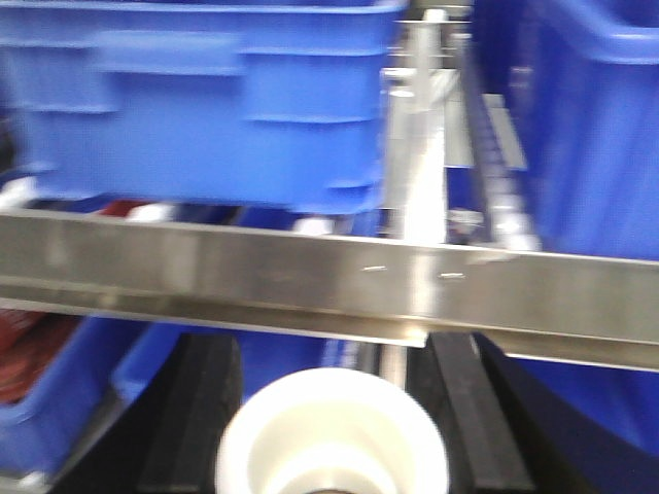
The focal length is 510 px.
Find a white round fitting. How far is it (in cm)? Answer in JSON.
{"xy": [335, 422], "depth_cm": 10.7}
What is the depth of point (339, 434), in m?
0.11
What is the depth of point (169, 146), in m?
0.39
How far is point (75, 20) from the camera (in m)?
0.35
